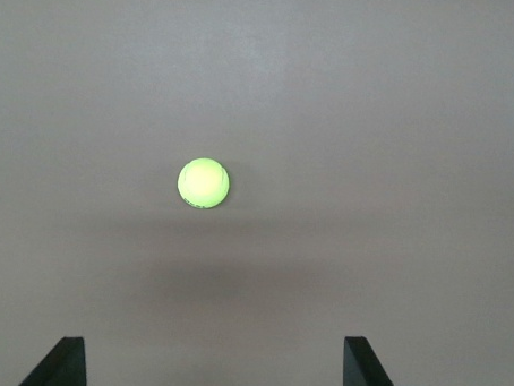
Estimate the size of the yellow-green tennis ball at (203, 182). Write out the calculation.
Actual size ≈ 6.6 cm
Edge pixels: (178, 182), (229, 182)
Apparent size = 229 − 178 = 51 px
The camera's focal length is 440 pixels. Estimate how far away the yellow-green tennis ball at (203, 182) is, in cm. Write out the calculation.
Distance = focal length × actual size / apparent size = 440 × 6.6 / 51 = 56.9 cm
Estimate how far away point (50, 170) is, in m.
0.604
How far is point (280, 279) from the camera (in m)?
0.628
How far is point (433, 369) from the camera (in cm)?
64.8
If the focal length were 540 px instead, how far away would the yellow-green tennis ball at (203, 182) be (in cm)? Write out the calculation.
Distance = focal length × actual size / apparent size = 540 × 6.6 / 51 = 69.9 cm
